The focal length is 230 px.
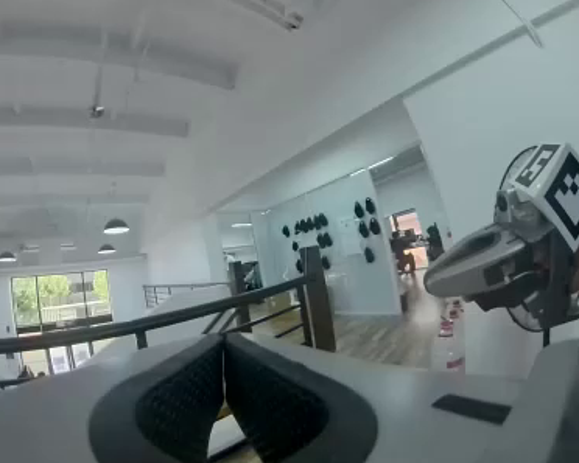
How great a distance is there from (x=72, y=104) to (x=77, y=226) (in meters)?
3.991

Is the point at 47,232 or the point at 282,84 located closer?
the point at 282,84

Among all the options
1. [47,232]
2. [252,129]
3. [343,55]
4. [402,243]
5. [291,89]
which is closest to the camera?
[343,55]

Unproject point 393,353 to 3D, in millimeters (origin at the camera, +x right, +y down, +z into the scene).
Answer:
(1188, 1322, 2500)

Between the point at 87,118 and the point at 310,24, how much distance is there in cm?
336.8

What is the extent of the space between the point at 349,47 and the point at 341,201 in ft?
9.034

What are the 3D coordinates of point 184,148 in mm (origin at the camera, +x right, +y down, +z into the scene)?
(-1943, -1617, 4016)

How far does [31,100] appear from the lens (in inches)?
65.08

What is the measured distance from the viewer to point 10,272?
10.866 ft

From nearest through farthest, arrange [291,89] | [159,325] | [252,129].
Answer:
[159,325] → [291,89] → [252,129]

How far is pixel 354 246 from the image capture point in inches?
166.75

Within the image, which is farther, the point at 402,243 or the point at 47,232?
the point at 402,243

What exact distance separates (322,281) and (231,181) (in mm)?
1857

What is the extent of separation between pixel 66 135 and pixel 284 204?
4488 millimetres

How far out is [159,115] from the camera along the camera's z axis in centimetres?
322.6

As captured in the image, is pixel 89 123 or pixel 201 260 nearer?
pixel 89 123

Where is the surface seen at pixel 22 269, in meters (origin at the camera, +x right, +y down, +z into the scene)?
(-6.658, 1.134, 3.542)

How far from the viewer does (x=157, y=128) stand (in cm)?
338.9

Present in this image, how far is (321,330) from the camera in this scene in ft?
7.496

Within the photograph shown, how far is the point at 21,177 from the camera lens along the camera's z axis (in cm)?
268.4

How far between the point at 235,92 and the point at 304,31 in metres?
1.253

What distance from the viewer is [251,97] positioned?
270.3 cm

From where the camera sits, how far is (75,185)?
3.855 meters
